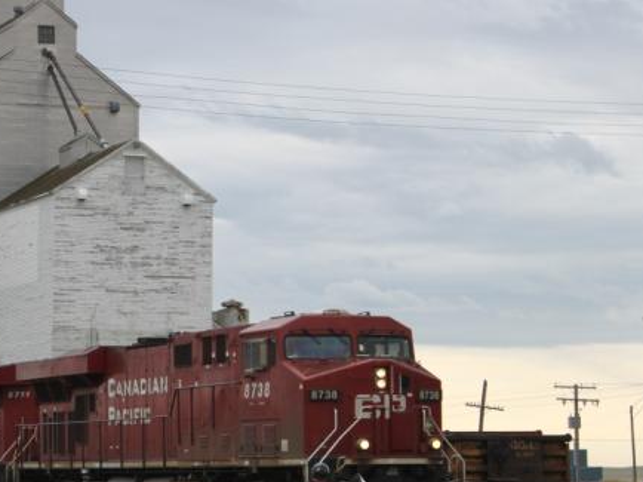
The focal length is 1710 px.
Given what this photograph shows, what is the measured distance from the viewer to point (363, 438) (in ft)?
105

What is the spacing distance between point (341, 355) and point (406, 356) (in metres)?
1.67

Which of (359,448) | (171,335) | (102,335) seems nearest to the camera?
(359,448)

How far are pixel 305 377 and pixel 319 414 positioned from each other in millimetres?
733

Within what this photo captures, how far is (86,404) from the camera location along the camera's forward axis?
42.2m

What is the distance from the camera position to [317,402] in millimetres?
31749

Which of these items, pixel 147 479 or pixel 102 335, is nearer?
pixel 147 479

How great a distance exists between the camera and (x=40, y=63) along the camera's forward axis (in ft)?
240

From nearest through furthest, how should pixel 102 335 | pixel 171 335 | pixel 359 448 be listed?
pixel 359 448
pixel 171 335
pixel 102 335

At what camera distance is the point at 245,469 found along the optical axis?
112 feet

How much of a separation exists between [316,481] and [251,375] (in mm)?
10792

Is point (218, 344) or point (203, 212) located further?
point (203, 212)

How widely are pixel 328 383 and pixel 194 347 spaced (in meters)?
5.15

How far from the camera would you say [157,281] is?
219 feet

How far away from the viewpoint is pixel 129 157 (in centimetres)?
6682

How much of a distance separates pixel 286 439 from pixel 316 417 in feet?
2.83

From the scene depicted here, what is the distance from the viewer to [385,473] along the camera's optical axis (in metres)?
31.9

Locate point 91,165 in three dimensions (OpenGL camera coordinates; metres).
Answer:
(-8.97, 2.94, -66.26)

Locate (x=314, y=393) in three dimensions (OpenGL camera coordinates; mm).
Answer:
(-123, -2843, -31751)

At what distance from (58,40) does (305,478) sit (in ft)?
151

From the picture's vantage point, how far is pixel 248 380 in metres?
33.6

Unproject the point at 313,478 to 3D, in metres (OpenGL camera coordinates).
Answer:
(-0.11, -3.19, -22.89)
